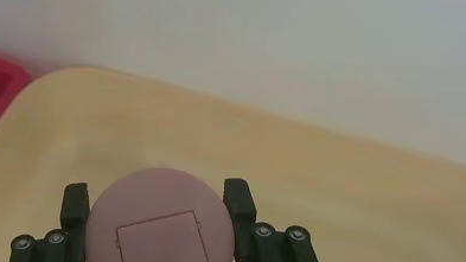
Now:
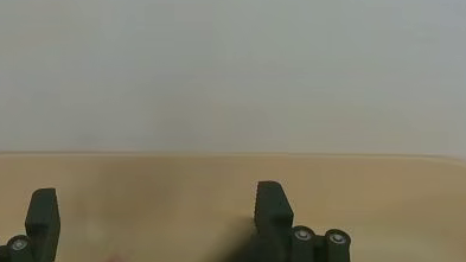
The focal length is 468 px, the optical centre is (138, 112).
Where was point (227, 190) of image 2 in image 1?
[289, 150]
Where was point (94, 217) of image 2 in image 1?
[160, 143]
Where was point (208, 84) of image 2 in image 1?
[314, 54]
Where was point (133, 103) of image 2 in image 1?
[240, 53]
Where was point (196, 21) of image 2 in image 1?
out of view
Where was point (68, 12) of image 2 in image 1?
out of view
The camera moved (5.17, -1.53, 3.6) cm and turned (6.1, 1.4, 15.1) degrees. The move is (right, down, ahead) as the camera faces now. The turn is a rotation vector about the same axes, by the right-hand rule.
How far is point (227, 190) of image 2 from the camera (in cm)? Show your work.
In image 1: (289, 150)
Lens distortion: small
With the camera's turn undone = (289, 150) rotated by (-6.1, -1.4, -15.1) degrees = (289, 160)
Shift in x = 289 - 227 = 62 px
Pixels from centre = 289 - 138 = 151 px
Depth = (focal length × move right - pixels from centre × move ahead) / shift = (468 × 5.17 - 151 × 3.6) / 62 = (2419.56 - 543.6) / 62 = 1875.96 / 62 = 30.3 cm
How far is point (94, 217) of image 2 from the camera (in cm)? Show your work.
In image 1: (160, 143)
Lens distortion: small
With the camera's turn undone = (160, 143) rotated by (-6.1, -1.4, -15.1) degrees = (163, 188)
Shift in x = 163 - 94 = 69 px
Pixels from centre = 163 - 138 = 25 px
Depth = (focal length × move right - pixels from centre × move ahead) / shift = (468 × 5.17 - 25 × 3.6) / 69 = (2419.56 - 90) / 69 = 2329.56 / 69 = 33.8 cm
